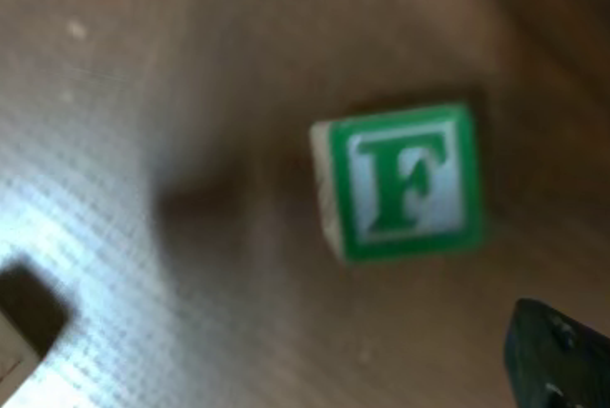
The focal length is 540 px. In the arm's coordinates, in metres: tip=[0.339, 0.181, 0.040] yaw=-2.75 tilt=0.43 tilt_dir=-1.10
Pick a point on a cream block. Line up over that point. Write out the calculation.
Cream block: at (9, 330)
Going straight down, the gripper lands at: (234, 282)
Offset right in the picture ≈ -0.062 m
Offset up in the picture ≈ -0.014 m
Picture right, in the arm's axes = (cos(yaw), sin(yaw)) = (cos(-2.75), sin(-2.75)) = (-0.924, -0.382)
Picture up, in the arm's axes = (-sin(yaw), cos(yaw)) = (0.382, -0.924)
Move = offset right × picture right + offset up × picture up = -0.062 × (-0.924, -0.382) + (-0.014) × (0.382, -0.924) = (0.052, 0.037) m
New position = tip + move = (0.339, 0.181) + (0.052, 0.037) = (0.391, 0.218) m
Distance to move = √(0.052² + 0.037²) = 0.064 m
Already lined up (within 0.02 m)? 0.064 ≥ 0.02, so no
